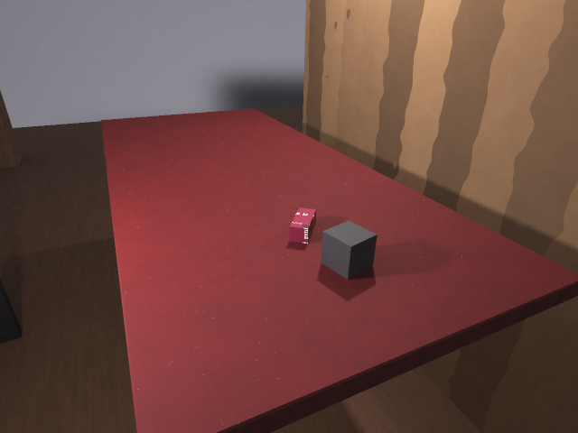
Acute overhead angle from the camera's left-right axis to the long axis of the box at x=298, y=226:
76°
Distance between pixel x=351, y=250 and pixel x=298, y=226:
115 mm
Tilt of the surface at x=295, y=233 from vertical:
0°
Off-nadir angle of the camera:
63°
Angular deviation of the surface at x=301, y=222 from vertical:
90°
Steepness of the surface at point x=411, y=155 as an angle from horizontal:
90°
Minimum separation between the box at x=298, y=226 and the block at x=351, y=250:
49 mm
